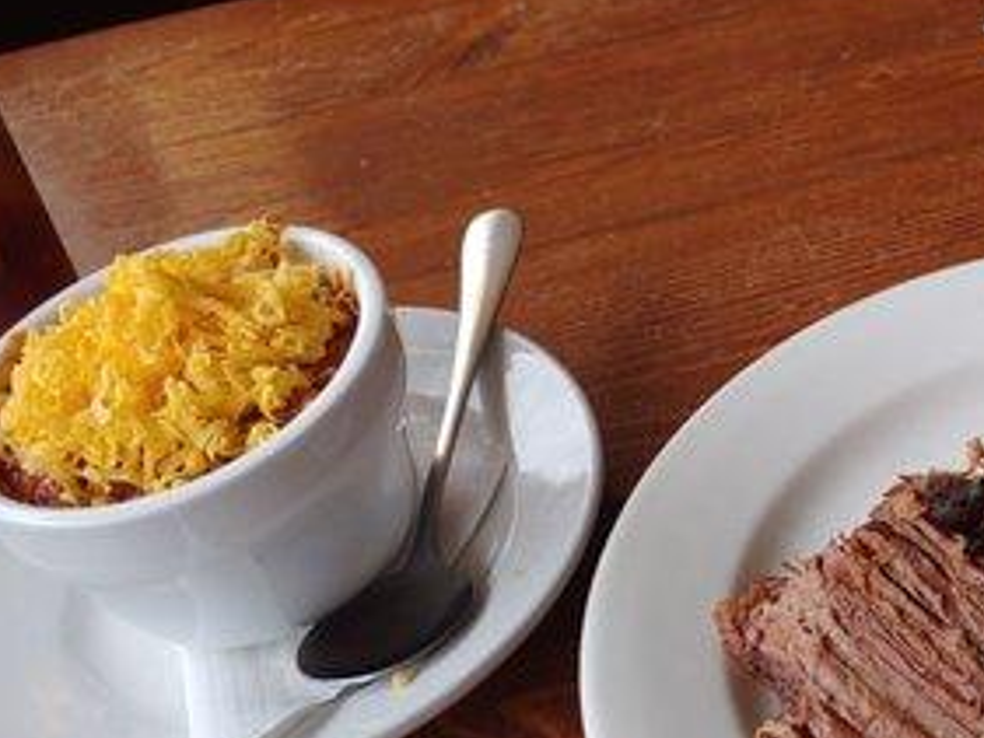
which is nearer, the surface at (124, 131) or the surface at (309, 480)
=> surface at (309, 480)
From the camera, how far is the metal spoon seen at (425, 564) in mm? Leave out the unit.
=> 602
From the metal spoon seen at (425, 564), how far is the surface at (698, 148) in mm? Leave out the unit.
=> 213
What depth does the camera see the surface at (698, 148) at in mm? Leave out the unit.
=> 760
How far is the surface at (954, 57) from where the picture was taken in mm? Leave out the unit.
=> 786
